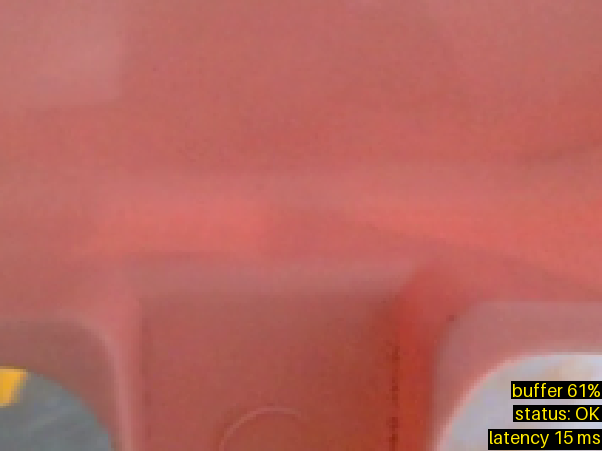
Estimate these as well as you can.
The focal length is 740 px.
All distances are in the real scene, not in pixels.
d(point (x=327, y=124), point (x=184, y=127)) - 1.7 cm
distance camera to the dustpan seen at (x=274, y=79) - 8.6 cm
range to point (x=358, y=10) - 8.5 cm
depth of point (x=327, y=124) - 8.7 cm
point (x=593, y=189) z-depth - 8.4 cm
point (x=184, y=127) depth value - 8.7 cm
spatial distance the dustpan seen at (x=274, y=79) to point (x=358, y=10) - 1.2 cm
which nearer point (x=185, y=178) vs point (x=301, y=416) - Point (x=301, y=416)
